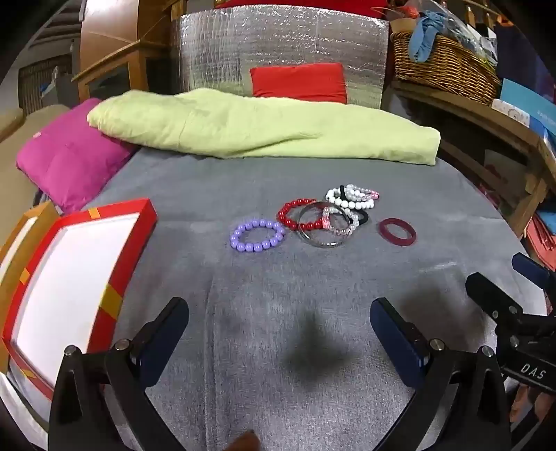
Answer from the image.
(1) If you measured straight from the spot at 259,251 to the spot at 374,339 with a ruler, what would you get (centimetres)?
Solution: 14
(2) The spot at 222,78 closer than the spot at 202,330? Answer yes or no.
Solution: No.
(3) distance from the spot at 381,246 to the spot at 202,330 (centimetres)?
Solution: 21
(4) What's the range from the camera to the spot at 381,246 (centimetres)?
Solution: 23
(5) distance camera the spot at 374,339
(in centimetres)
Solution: 15
